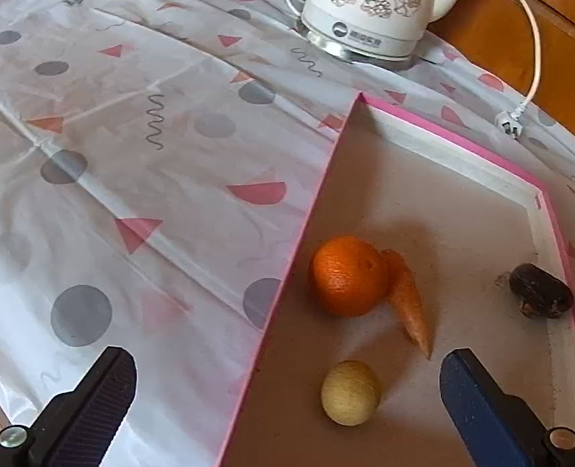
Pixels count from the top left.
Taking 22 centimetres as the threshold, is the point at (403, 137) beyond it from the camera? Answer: Yes
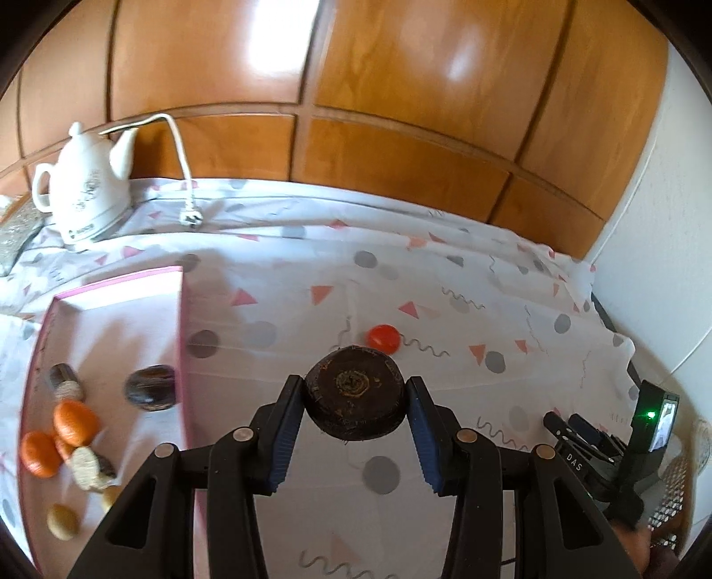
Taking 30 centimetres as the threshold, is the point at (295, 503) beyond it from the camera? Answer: No
